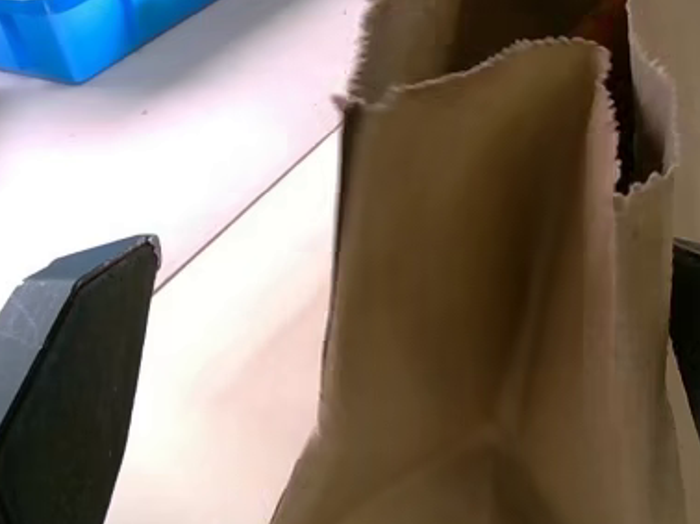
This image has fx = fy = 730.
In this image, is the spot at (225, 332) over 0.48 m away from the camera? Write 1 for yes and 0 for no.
0
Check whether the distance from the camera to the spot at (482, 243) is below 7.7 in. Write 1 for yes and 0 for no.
1
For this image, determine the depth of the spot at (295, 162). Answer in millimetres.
331 mm
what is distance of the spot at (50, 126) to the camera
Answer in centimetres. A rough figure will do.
39 cm
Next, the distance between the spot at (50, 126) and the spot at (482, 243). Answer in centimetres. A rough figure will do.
34 cm
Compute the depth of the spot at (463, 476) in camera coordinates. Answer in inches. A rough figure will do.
5 in
